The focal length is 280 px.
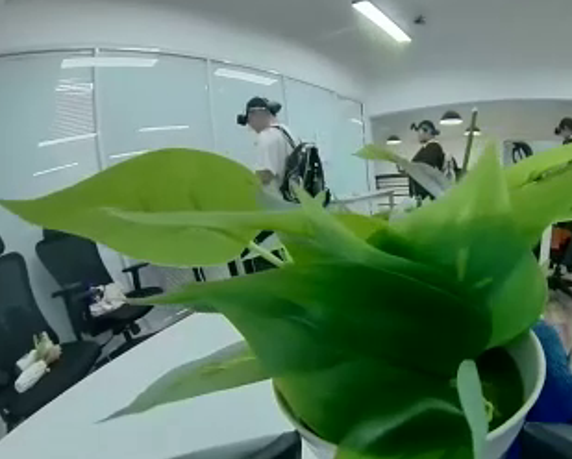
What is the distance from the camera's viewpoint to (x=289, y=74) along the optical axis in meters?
3.696

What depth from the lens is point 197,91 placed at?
284.0cm

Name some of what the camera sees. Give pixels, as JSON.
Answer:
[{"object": "leaves", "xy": [367, 311]}, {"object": "white pot", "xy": [532, 384]}]

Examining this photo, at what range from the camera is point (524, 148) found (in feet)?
4.766

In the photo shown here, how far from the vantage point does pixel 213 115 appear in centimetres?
298.0

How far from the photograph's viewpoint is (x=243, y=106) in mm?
3226

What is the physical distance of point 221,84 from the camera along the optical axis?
3027 millimetres
